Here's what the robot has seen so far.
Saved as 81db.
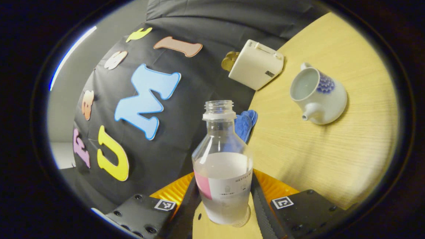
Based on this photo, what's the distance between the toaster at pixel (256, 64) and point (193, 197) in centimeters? 42.5
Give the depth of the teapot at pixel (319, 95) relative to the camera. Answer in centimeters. 9.2
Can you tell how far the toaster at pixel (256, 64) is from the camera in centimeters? 34.0
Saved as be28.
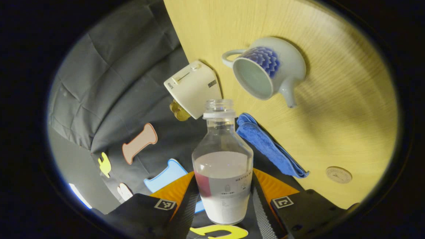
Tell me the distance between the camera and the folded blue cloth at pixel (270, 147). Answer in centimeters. 40.2
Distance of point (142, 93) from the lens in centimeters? 62.0
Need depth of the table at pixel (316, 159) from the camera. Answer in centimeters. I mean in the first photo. 11.2
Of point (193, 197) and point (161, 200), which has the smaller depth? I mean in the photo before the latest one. point (161, 200)
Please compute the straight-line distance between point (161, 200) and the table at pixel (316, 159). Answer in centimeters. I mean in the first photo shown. 19.8
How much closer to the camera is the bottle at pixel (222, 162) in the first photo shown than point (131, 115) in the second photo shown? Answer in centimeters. 53.4
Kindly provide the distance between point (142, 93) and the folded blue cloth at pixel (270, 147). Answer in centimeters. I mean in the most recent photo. 75.1
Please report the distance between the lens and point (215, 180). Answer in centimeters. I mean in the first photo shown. 8.7
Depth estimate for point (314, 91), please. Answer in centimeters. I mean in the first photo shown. 9.4
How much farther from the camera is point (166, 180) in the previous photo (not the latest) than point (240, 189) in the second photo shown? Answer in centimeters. 43.6
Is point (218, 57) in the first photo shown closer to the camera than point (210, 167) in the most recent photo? No.
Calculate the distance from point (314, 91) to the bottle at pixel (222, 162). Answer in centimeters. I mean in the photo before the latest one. 13.3
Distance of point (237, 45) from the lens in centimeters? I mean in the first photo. 56.6
